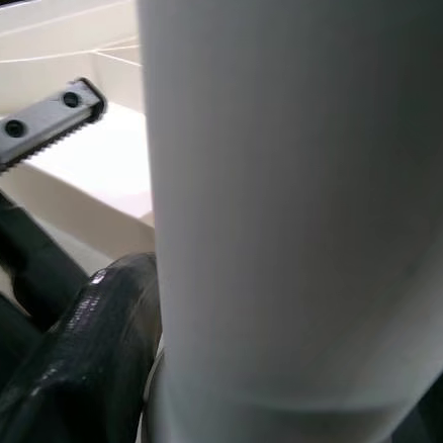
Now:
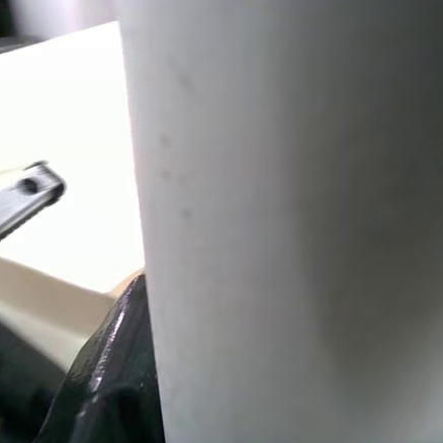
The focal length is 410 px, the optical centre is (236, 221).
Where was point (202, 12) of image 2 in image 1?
out of view
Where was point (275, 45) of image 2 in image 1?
out of view
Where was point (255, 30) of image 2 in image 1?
out of view
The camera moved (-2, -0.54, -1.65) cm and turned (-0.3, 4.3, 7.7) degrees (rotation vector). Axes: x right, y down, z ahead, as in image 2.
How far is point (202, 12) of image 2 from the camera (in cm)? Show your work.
In image 1: out of view, so can't triangulate
Depth by eye ≈ 4.3 cm
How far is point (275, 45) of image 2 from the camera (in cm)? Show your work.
In image 1: out of view, so can't triangulate
Depth by eye ≈ 4.2 cm
